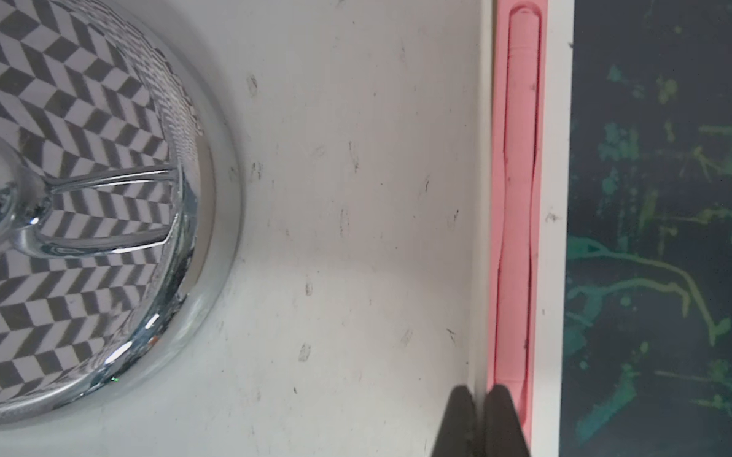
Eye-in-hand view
viewer distance to the surface at (202, 61): 18.1 cm
range the surface at (691, 281) to the surface at (541, 23): 9.3 cm
viewer distance to the surface at (186, 25): 18.4 cm
the surface at (541, 23) z distance from camera: 12.9 cm
camera range to the surface at (691, 281): 11.5 cm
sensor-to-surface at (253, 31) distance: 17.9 cm
the surface at (142, 347) to the surface at (253, 31) straight line: 12.2 cm
the surface at (142, 347) farther than the surface at (704, 332) by: 5.4 cm
